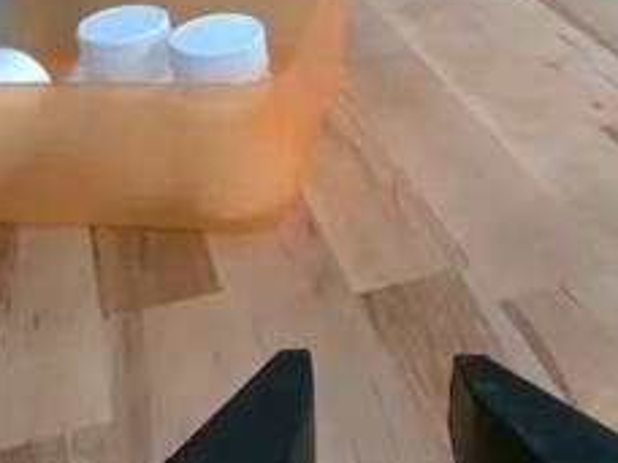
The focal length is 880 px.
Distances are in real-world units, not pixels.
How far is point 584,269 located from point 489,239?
3.6 cm

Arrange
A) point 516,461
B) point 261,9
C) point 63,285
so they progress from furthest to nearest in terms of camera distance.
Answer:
1. point 261,9
2. point 63,285
3. point 516,461

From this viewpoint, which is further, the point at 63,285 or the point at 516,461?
the point at 63,285

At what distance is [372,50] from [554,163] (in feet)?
0.46

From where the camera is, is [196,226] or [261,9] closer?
[196,226]

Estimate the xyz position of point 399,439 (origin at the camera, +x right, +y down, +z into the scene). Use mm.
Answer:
(26, 60, 252)

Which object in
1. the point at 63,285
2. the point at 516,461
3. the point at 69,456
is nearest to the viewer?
the point at 516,461

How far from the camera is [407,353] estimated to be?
0.28 metres

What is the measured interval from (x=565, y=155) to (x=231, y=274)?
0.15 metres

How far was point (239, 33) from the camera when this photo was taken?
1.046 ft

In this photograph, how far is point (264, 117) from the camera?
0.31 meters

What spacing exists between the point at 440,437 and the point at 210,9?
0.30m

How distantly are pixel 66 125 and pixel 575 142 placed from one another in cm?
20.9

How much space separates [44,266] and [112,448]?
0.329ft

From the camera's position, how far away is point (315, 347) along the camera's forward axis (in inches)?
11.30

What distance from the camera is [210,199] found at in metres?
0.33

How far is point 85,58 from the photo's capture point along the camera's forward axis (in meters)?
0.33

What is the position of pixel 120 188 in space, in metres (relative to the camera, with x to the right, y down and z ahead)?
(-0.072, -0.016, 0.336)

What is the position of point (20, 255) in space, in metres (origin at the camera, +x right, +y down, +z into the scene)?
(-0.112, 0.009, 0.342)

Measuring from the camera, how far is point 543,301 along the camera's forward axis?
0.967 ft

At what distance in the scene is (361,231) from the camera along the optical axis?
337 millimetres

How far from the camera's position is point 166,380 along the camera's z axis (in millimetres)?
280
